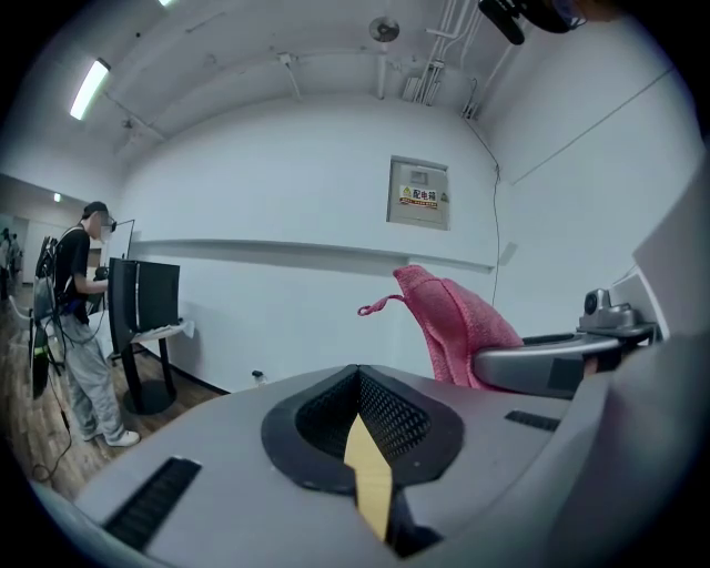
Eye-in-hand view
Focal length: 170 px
estimated depth of the cloth at (456, 327) - 11.7 cm.
estimated depth of pixel (395, 337) - 118.6 cm.
estimated depth of pixel (269, 336) - 120.7 cm.
estimated depth of pixel (325, 266) - 123.0 cm.
